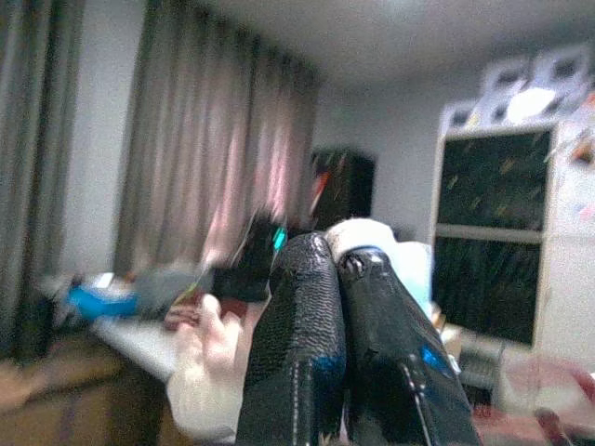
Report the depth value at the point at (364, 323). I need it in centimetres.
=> 6.6
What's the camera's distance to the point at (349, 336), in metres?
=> 0.067
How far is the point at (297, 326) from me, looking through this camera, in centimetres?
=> 6.3
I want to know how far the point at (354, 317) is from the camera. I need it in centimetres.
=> 6.8
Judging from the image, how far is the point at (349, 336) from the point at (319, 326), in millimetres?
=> 7
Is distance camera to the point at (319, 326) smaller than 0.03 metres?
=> no
